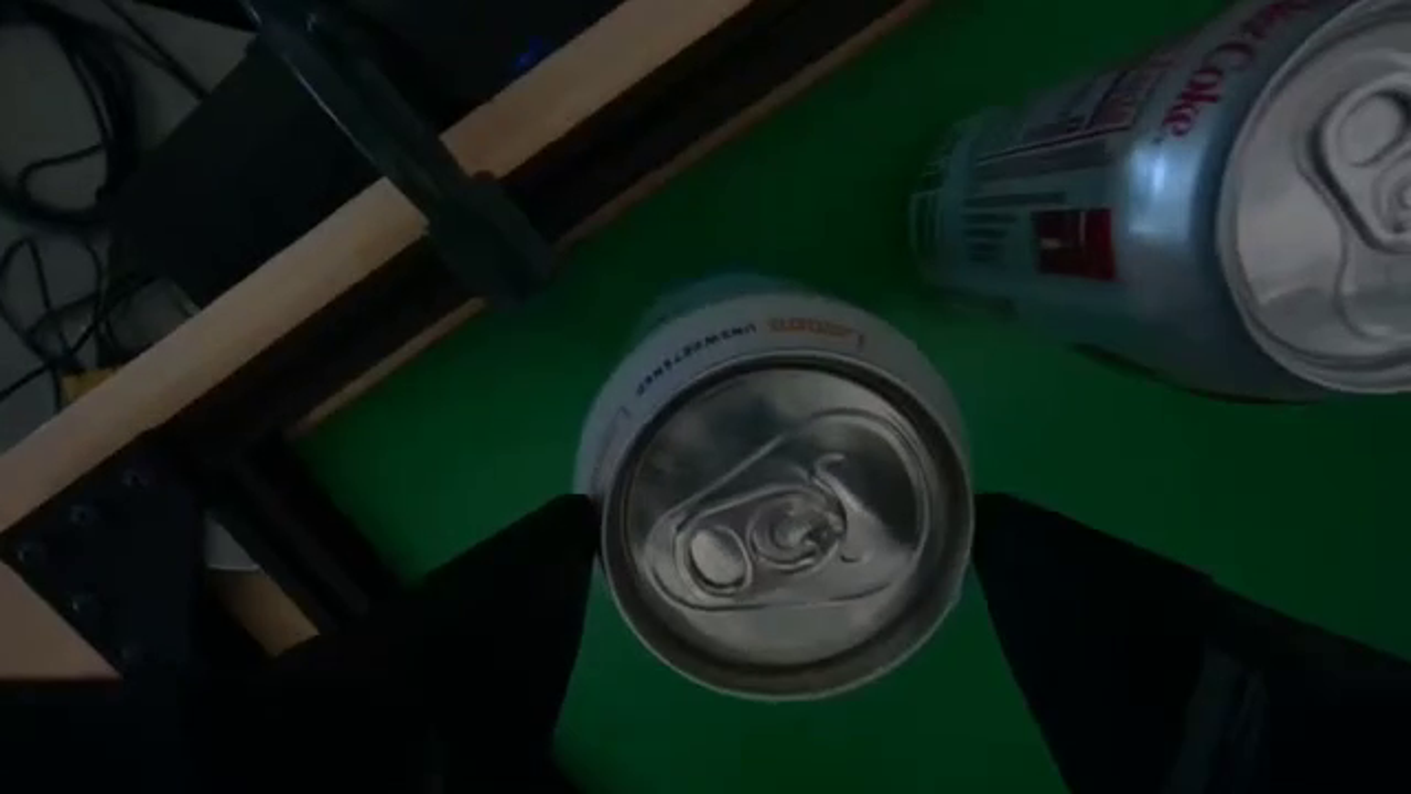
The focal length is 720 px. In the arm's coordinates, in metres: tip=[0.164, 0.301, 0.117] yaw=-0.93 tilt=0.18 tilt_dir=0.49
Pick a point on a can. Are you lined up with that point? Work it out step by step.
Can: at (1162, 210)
Where the gripper would land: (777, 529)
Error right in the picture ≈ 0.051 m
Error up in the picture ≈ 0.047 m
Picture right, in the arm's axes = (cos(yaw), sin(yaw)) = (cos(-0.93), sin(-0.93)) = (0.598, -0.802)
Picture up, in the arm's axes = (-sin(yaw), cos(yaw)) = (0.802, 0.598)
Move = error right × picture right + error up × picture up = 0.051 × (0.598, -0.802) + 0.047 × (0.802, 0.598) = (0.068, -0.013) m
New position = tip + move = (0.164, 0.301) + (0.068, -0.013) = (0.232, 0.288) m
Length of the move = √(0.068² + (-0.013)²) = 0.069 m
Lined up (within 0.02 m)? 0.069 ≥ 0.02, so no
